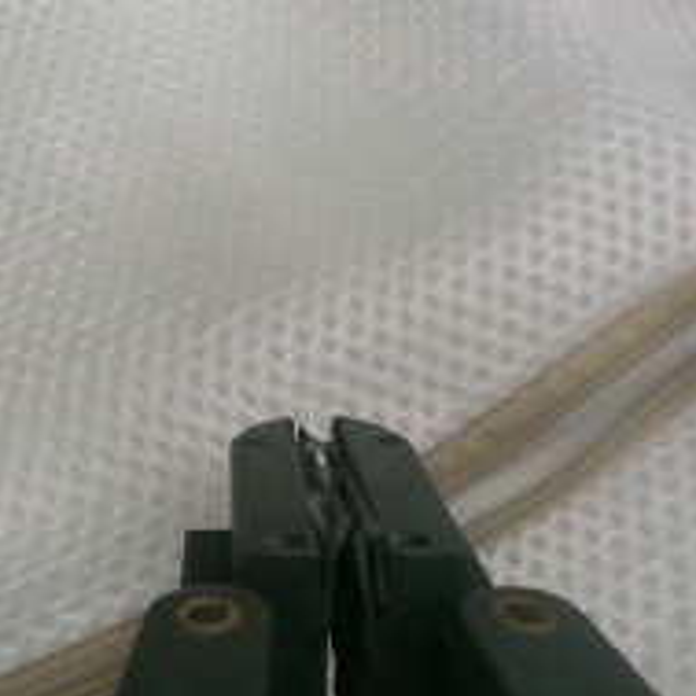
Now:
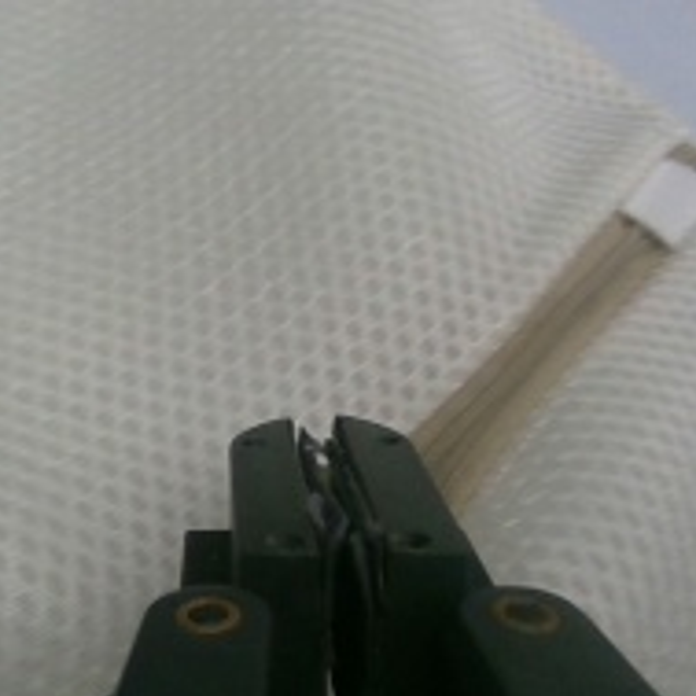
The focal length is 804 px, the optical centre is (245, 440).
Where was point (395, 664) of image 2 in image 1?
on the gripper
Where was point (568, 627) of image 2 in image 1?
on the gripper
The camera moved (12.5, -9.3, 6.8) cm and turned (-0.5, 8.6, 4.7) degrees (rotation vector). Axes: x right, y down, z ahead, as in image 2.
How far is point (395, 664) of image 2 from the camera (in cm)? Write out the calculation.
In image 1: it moves with the camera, so can't triangulate
Estimated depth ≈ 7.3 cm
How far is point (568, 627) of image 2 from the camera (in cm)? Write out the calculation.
In image 1: it moves with the camera, so can't triangulate
Estimated depth ≈ 6.6 cm
